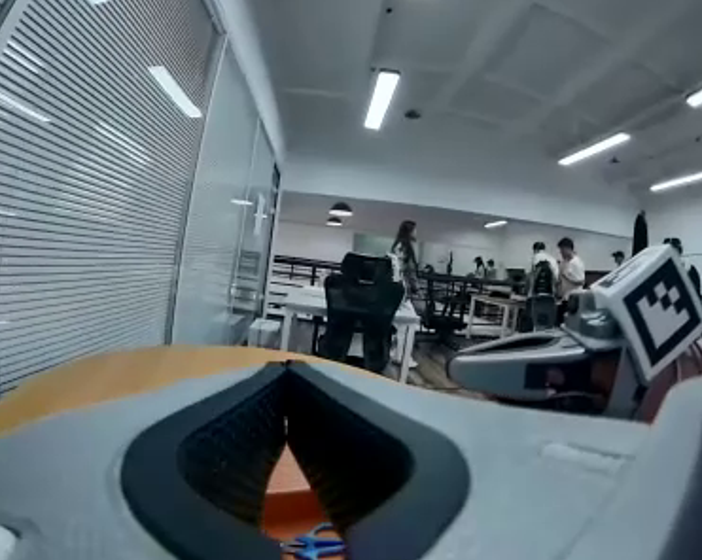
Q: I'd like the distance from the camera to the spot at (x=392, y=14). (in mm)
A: I'd estimate 2224 millimetres.
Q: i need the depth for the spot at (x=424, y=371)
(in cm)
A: I'd estimate 332.6 centimetres.
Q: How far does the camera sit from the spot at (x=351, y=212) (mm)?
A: Depth: 4987 millimetres.
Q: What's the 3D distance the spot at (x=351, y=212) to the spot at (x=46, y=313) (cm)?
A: Roughly 473.8 centimetres in a straight line.
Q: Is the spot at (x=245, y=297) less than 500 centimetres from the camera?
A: Yes.
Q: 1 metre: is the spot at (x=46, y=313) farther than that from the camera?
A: No.
